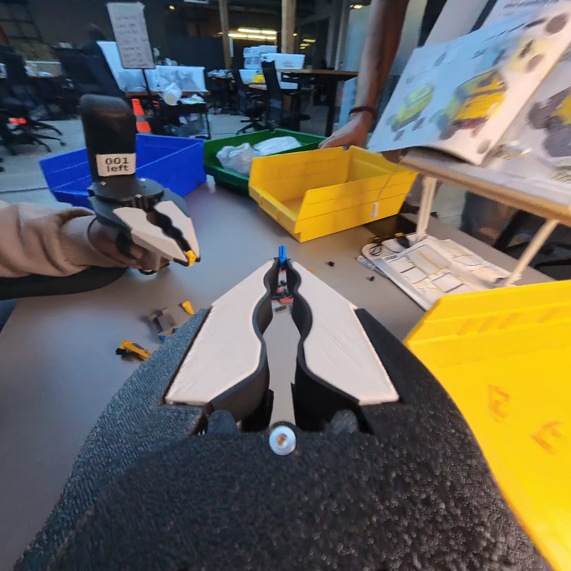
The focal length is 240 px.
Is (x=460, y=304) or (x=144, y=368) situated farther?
(x=460, y=304)

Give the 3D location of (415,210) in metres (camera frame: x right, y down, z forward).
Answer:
(0.307, -0.177, 0.567)

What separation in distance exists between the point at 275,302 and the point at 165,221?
16.8cm

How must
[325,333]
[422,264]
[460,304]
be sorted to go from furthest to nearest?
[422,264] → [460,304] → [325,333]

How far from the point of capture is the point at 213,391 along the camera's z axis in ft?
0.21

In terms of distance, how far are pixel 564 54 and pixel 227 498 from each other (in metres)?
0.40

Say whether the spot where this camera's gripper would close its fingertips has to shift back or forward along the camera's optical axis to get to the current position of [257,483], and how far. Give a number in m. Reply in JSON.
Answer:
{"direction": "back", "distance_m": 0.107}

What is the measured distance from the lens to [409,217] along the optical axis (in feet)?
1.78

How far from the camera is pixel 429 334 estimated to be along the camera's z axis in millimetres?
226

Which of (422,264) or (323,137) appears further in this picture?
(323,137)

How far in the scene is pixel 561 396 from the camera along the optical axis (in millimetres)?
239

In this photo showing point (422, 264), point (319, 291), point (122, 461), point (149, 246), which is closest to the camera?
point (122, 461)

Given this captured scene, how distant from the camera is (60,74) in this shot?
428.4 cm

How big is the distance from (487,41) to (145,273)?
1.628 ft

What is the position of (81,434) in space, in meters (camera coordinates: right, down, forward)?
(-0.179, 0.130, 0.210)

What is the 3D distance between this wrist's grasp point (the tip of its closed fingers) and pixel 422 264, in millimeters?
315

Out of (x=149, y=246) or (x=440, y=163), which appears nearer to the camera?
(x=149, y=246)

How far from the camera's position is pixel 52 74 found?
414.3 cm

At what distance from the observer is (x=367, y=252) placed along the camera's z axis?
425 mm

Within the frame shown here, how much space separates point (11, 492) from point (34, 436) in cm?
3.9

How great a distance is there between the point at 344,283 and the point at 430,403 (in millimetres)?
314

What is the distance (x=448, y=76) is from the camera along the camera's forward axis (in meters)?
0.28

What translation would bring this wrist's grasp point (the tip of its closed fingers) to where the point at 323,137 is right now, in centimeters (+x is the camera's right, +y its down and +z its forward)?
(11.0, -41.0, 53.6)

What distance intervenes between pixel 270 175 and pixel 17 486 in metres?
0.57

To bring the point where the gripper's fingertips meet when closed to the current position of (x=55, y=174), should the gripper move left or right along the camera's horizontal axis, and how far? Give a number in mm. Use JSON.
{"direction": "left", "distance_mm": 472}

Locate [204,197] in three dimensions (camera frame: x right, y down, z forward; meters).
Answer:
(-0.207, -0.224, 0.608)

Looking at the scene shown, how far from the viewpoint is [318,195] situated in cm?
39.2
